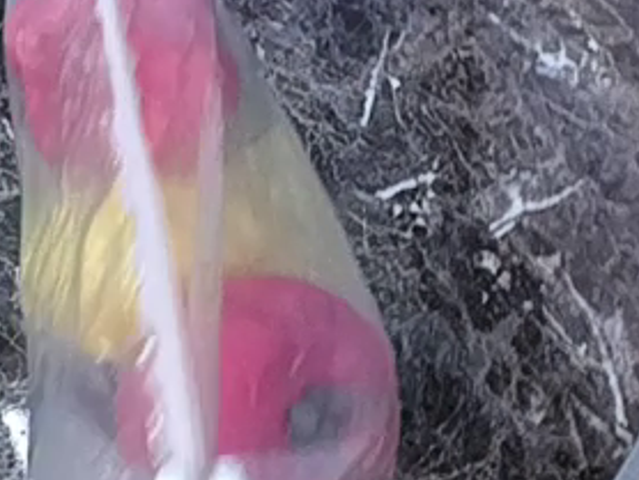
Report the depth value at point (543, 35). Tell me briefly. Roughly 529 mm from the viewpoint.
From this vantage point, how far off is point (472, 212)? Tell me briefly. About 468 mm from the camera.
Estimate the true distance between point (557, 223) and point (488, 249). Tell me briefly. Best guess: 46 mm.
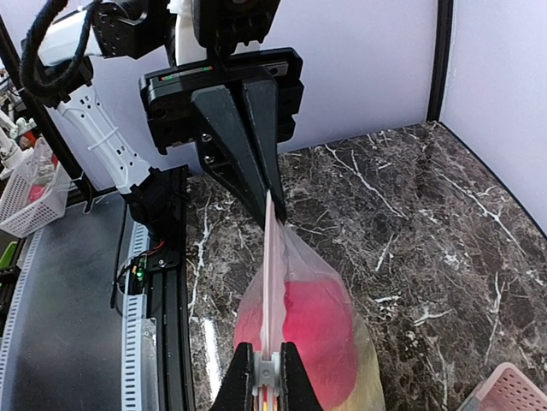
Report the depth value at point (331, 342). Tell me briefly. Roughly 128 mm from the viewpoint.
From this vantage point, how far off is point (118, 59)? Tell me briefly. About 517 mm from the camera.
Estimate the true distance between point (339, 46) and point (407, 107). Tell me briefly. Best guess: 281 mm.
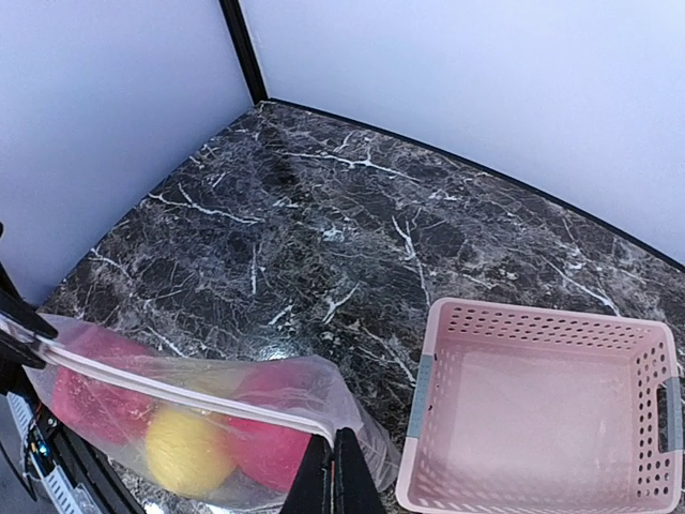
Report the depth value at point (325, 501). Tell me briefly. Roughly 63 mm from the viewpoint.
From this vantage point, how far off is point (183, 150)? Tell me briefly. About 741 mm from the camera.
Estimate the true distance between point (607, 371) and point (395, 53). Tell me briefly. Best guess: 567 mm.
